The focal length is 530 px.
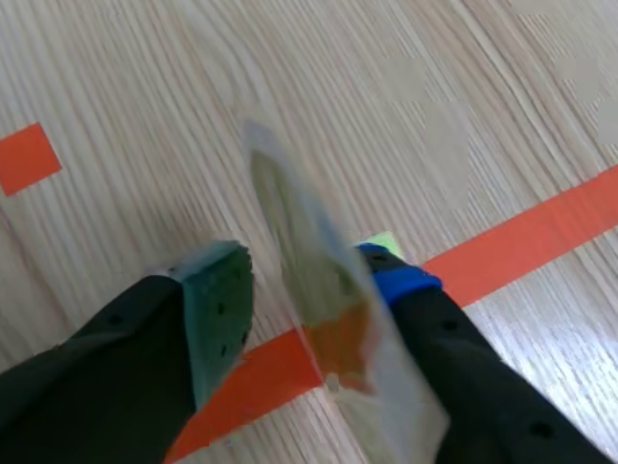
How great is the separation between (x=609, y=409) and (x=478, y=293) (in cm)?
5.9

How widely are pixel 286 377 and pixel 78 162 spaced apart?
0.337ft

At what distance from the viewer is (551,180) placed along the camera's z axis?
19.4cm

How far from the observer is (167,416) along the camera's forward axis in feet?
0.344

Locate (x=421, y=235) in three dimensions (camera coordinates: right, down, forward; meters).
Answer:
(0.040, 0.001, 0.186)

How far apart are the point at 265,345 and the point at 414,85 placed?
0.112 m

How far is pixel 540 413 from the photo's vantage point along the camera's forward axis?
6.5 cm

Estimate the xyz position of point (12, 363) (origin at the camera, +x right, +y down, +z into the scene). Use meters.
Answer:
(-0.092, 0.041, 0.169)

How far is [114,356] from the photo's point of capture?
84mm

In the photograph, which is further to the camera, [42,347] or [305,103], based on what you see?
[305,103]

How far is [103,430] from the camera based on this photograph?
83 mm

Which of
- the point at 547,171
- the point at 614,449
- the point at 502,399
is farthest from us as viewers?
the point at 547,171

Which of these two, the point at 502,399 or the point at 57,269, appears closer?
the point at 502,399

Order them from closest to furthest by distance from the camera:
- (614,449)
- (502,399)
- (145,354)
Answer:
(502,399)
(145,354)
(614,449)

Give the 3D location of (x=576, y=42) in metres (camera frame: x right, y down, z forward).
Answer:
(0.110, -0.078, 0.211)

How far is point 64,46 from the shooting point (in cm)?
20.1

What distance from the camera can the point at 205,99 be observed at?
197 millimetres

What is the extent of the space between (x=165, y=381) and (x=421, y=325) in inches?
1.96

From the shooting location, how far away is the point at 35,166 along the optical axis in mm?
187

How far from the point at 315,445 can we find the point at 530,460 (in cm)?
11.7

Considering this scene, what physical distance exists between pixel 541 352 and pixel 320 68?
0.431ft

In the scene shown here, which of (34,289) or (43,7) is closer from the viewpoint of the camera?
(34,289)

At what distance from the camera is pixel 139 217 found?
184mm
